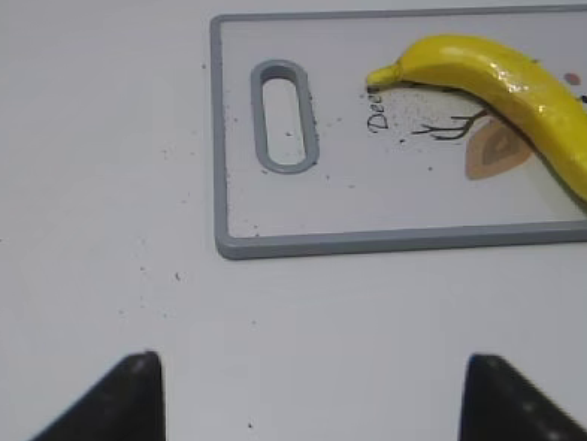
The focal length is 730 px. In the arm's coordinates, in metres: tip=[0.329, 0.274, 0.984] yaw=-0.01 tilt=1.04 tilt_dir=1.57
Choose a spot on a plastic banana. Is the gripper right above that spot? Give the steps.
Plastic banana: at (517, 114)
Going straight down, the gripper lands: below the image
Offset right in the image ≈ 0.136 m
Offset up in the image ≈ 0.294 m
Image right, in the arm's axes = (cos(yaw), sin(yaw)) = (cos(-0.01), sin(-0.01)) = (1.000, -0.010)
Image up, in the arm's axes = (-sin(yaw), cos(yaw)) = (0.010, 1.000)
Move = offset right * image right + offset up * image up = 0.136 * (1.000, -0.010) + 0.294 * (0.010, 1.000) = (0.139, 0.293) m
Target = tip + move = (0.329, 0.274) + (0.139, 0.293) = (0.468, 0.567) m
Length of the move = sqrt(0.139^2 + 0.293^2) = 0.324 m
Lined up (within 0.02 m)? 0.324 >= 0.02, so no
